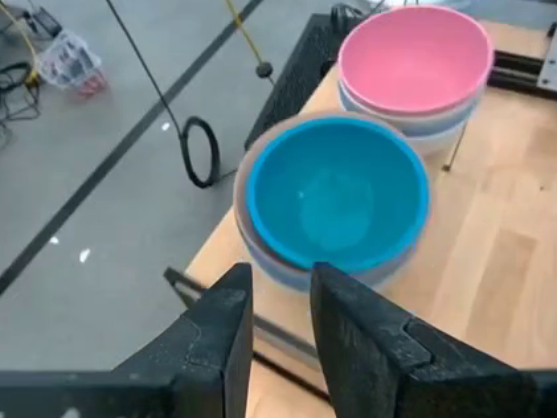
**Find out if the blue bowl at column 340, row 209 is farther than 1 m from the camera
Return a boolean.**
False

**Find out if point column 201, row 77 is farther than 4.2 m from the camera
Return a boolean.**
False

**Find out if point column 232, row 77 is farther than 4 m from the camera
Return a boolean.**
False

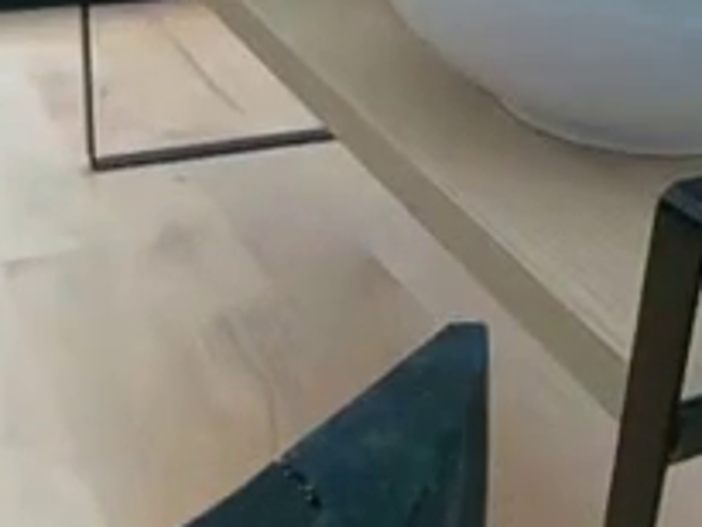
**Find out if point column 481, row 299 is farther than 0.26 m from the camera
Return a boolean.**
True

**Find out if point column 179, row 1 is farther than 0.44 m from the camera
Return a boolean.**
True

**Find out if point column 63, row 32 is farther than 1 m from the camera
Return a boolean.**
False

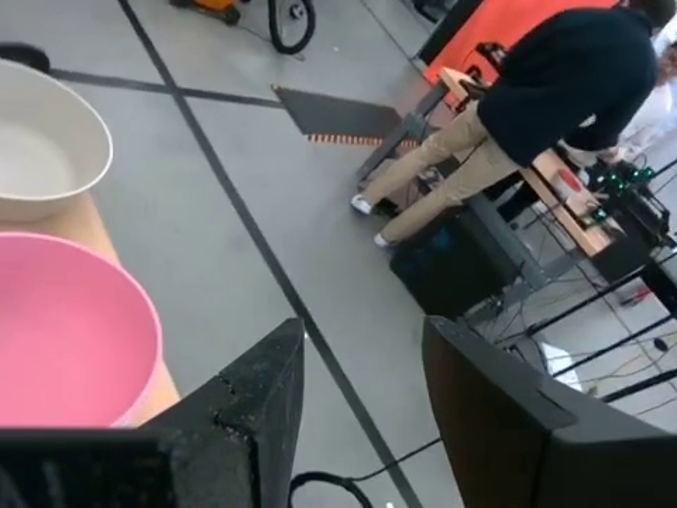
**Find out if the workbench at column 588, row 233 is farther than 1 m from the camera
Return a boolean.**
True

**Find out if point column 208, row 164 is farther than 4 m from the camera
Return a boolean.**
False

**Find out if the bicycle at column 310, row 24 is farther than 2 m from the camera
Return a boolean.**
True

